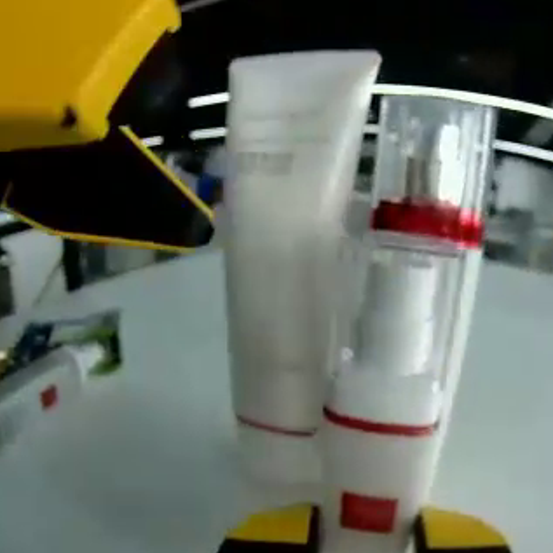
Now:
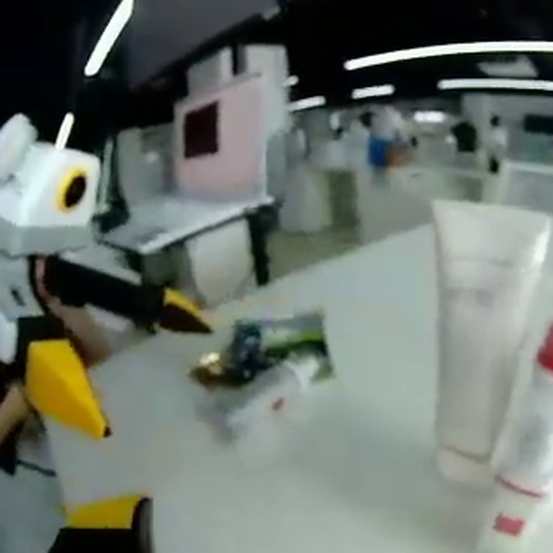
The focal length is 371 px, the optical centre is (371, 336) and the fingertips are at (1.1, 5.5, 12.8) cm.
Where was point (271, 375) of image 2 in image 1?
[46, 361]
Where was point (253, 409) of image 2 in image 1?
[19, 399]
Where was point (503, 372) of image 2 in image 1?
[315, 264]
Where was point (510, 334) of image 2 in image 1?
[323, 209]
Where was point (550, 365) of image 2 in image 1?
[387, 226]
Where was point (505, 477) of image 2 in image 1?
[338, 407]
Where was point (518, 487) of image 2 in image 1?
[366, 423]
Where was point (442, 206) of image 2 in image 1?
[237, 68]
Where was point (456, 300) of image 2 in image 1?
[247, 172]
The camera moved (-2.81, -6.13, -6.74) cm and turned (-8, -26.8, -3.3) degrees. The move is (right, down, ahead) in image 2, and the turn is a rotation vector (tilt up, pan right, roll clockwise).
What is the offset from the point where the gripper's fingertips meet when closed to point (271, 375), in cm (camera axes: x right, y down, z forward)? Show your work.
In image 1: (46, 361)
Lens distortion: large, but it has little effect on this depth
Without the rotation = (46, 361) rotated by (8, 26.8, 3.3) degrees = (276, 298)
Shift in y = 298 - 375 = -77 px
Pixels from centre = 298 - 336 = -38 px
Depth = (focal length * move down - pixels from centre * move ahead) / shift = (371 * (-6.13) - (-38) * (-6.74)) / (-77) = (-2274.23 - 256.12) / (-77) = -2530.35 / (-77) = 32.9 cm
Right of the camera ~ -9.2 cm
Down from the camera ~ 3.6 cm
From the fingertips = (right, down, depth) - fingertips = (-9.2, 3.6, 32.9) - (1.1, 5.5, 12.8) = (-10.3, -1.9, 20.1) cm
If I closed now, would that point be between the fingertips? no
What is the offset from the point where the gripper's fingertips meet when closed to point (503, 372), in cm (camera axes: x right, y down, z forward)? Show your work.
In image 1: (315, 264)
Lens distortion: small
Without the rotation = (315, 264) rotated by (8, 26.8, 3.3) degrees = (501, 205)
Shift in y = 205 - 372 = -167 px
Pixels from centre = 205 - 336 = -131 px
Depth = (focal length * move down - pixels from centre * move ahead) / shift = (371 * (-6.13) - (-131) * (-6.74)) / (-167) = (-2274.23 - 882.94) / (-167) = -3157.17 / (-167) = 18.9 cm
Right of the camera ~ 7.0 cm
Down from the camera ~ 1.9 cm
From the fingertips = (right, down, depth) - fingertips = (7.0, 1.9, 18.9) - (1.1, 5.5, 12.8) = (5.9, -3.6, 6.1) cm
If I closed now, would that point be between the fingertips? no
